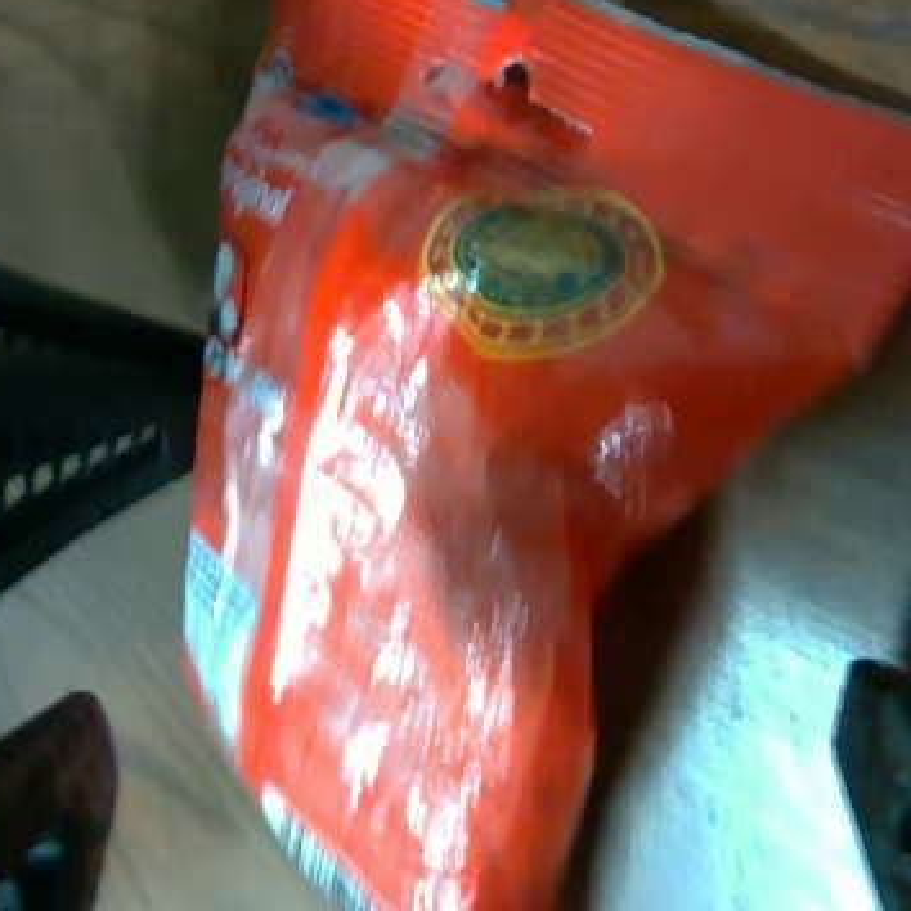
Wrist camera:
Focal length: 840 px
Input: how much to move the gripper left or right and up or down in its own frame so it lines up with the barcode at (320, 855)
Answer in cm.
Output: The gripper should go 2.1cm left and 4.3cm down.
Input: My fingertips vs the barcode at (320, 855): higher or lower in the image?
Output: In the image, the fingertips appear higher than the barcode at (320, 855).
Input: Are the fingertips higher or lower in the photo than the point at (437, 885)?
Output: The fingertips are higher in the photo.
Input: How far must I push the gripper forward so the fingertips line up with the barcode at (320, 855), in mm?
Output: Something like 21mm.
